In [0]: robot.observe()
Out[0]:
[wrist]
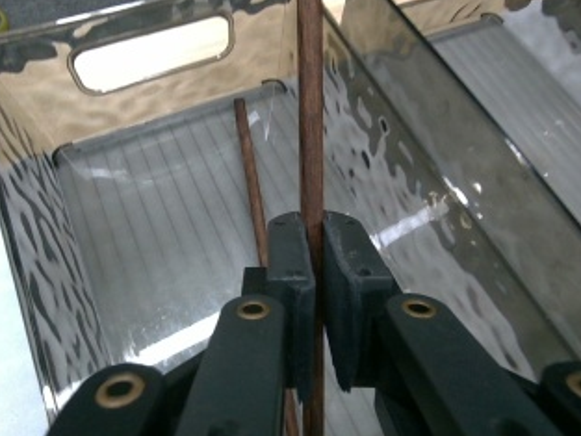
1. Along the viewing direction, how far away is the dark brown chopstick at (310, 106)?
8.7 cm
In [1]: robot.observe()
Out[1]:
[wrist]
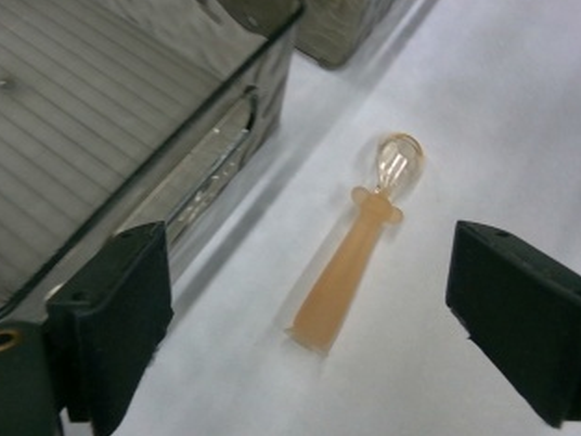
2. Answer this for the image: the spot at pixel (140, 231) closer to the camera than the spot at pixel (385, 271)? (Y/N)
Y
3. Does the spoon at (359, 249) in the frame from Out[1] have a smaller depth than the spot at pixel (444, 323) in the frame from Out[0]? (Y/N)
N
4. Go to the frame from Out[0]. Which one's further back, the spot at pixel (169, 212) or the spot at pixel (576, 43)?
the spot at pixel (576, 43)
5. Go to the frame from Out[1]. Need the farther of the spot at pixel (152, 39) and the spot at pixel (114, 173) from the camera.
the spot at pixel (152, 39)
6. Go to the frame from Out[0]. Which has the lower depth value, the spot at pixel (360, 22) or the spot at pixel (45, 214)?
the spot at pixel (45, 214)
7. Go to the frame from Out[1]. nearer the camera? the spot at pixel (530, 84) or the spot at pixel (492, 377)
the spot at pixel (492, 377)
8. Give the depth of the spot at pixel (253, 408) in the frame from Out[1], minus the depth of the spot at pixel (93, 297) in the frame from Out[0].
-2.9 cm
